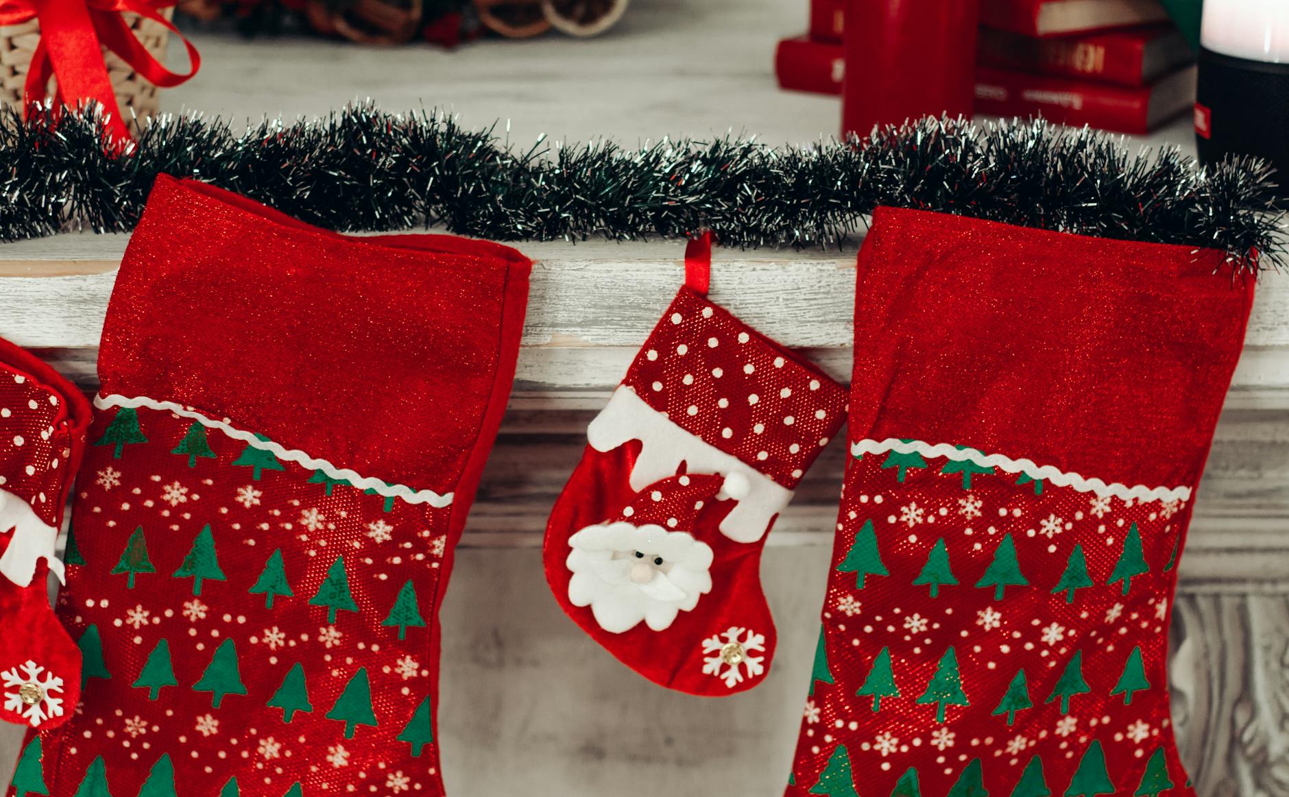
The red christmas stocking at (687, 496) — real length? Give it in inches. about 7.1 in
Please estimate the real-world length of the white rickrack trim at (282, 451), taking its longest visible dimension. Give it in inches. about 6.0 in
